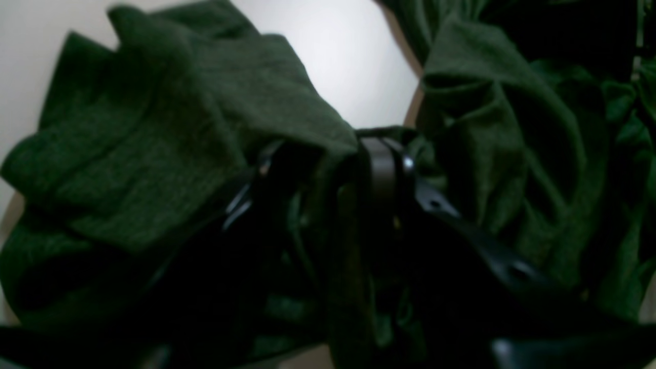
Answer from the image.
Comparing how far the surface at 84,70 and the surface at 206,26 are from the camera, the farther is the surface at 206,26.
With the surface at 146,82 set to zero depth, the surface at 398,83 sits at 56 mm.
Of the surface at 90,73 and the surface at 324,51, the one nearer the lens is the surface at 90,73.
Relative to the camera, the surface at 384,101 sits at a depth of 175 mm.
